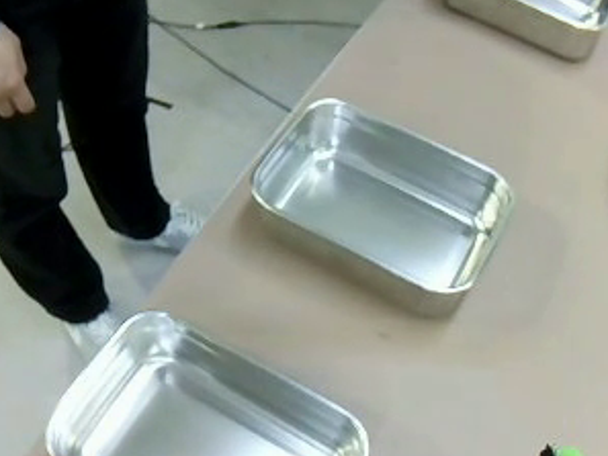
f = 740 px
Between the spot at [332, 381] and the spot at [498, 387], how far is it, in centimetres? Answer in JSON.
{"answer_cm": 12.5}
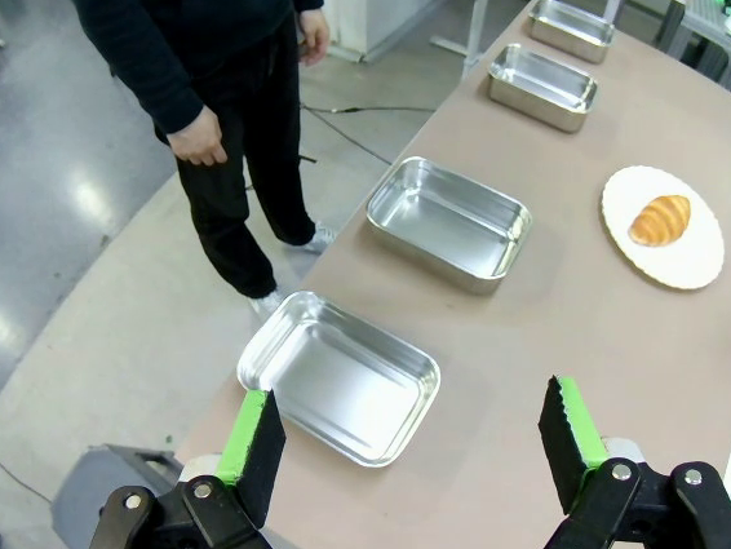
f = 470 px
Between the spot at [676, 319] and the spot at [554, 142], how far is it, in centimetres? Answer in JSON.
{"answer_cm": 33.7}
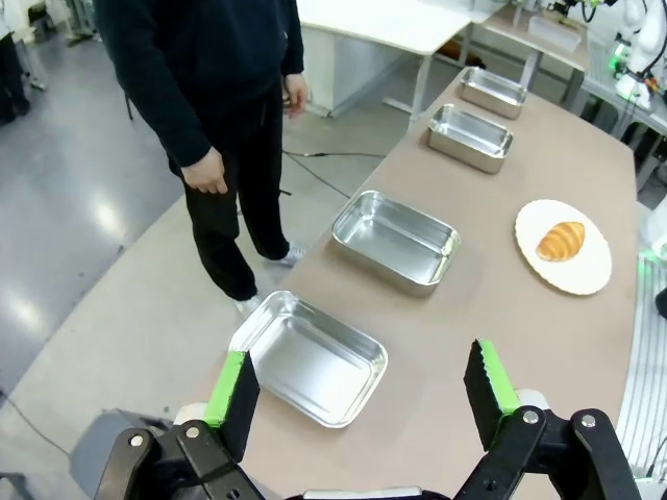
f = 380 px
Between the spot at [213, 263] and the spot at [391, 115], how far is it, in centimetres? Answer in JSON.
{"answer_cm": 165.3}
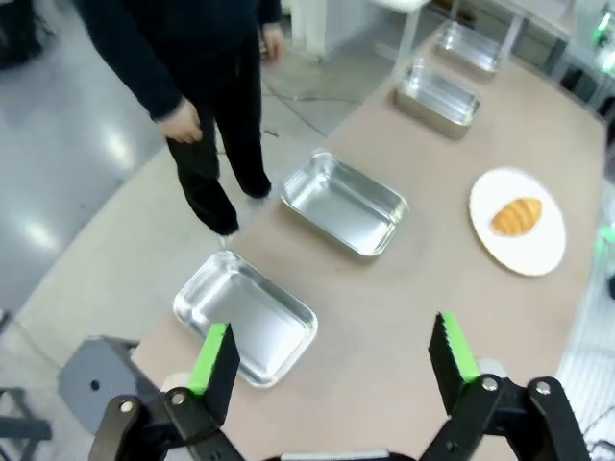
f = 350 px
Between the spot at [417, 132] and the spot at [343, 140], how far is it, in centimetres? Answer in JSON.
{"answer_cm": 16.3}
